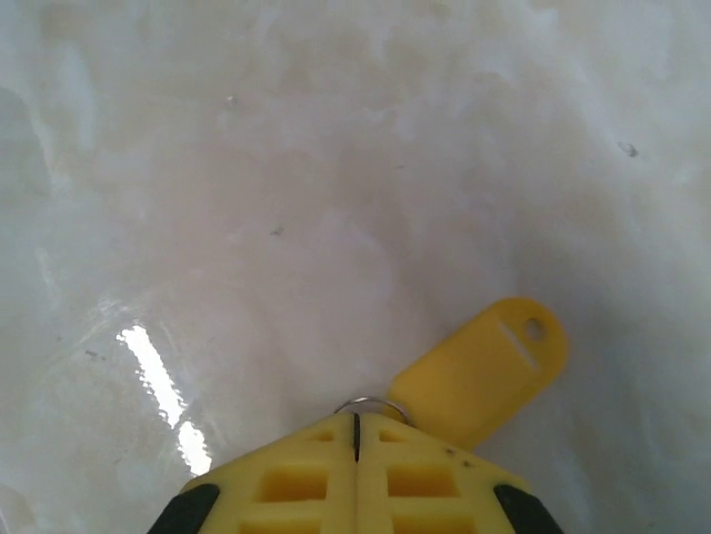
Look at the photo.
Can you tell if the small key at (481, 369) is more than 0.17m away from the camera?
no
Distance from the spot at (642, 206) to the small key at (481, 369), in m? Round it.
0.06
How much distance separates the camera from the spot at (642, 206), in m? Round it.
0.11
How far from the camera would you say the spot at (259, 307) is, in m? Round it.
0.10
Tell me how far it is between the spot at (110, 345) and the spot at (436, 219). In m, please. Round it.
0.08
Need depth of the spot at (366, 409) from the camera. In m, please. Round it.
0.10
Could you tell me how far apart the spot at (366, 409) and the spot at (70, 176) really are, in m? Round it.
0.09
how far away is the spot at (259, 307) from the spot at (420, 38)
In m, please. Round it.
0.08
